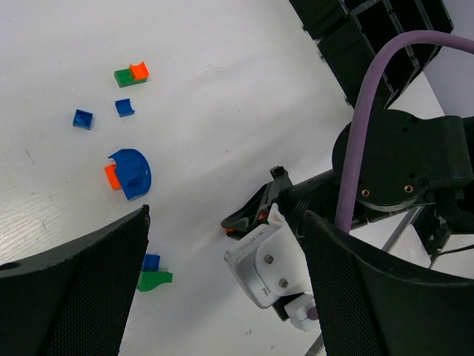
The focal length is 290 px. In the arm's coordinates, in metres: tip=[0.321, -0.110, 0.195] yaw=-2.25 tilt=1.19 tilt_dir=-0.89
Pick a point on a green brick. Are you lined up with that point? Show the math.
Green brick: at (124, 77)
Going straight down, the gripper lands at: (148, 235)
Offset right in the picture ≈ -0.045 m
Offset up in the picture ≈ 0.168 m
Picture right, in the arm's axes = (cos(yaw), sin(yaw)) = (cos(-2.25), sin(-2.25)) = (-0.628, -0.778)
Picture up, in the arm's axes = (-sin(yaw), cos(yaw)) = (0.778, -0.628)
Move = offset right · picture right + offset up · picture up = -0.045 · (-0.628, -0.778) + 0.168 · (0.778, -0.628) = (0.159, -0.070) m
New position = tip + move = (0.321, -0.110) + (0.159, -0.070) = (0.480, -0.180) m
Length of the move = √(0.159² + (-0.070)²) = 0.174 m
Lined up (within 0.02 m)? 0.174 ≥ 0.02, so no
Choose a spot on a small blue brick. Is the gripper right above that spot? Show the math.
Small blue brick: at (83, 118)
Going straight down, the gripper lands at: (148, 235)
Offset right in the picture ≈ -0.078 m
Offset up in the picture ≈ 0.112 m
Picture right, in the arm's axes = (cos(yaw), sin(yaw)) = (cos(-2.25), sin(-2.25)) = (-0.628, -0.778)
Picture up, in the arm's axes = (-sin(yaw), cos(yaw)) = (0.778, -0.628)
Move = offset right · picture right + offset up · picture up = -0.078 · (-0.628, -0.778) + 0.112 · (0.778, -0.628) = (0.136, -0.010) m
New position = tip + move = (0.321, -0.110) + (0.136, -0.010) = (0.457, -0.120) m
Length of the move = √(0.136² + (-0.010)²) = 0.136 m
Lined up (within 0.02 m)? 0.136 ≥ 0.02, so no
